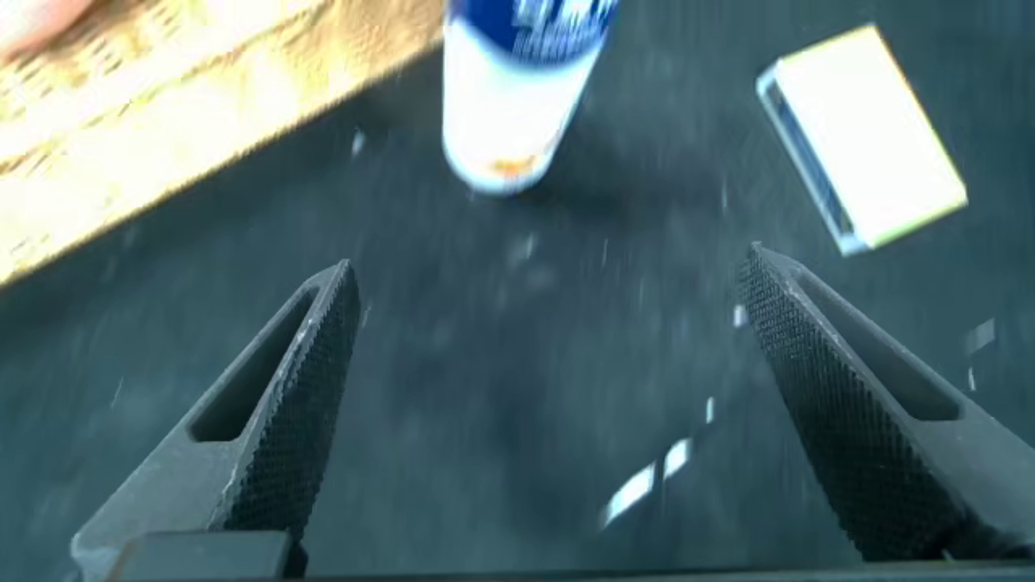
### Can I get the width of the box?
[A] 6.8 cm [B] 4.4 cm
[A]

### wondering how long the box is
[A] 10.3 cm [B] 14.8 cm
[A]

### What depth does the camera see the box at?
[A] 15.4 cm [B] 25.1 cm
[B]

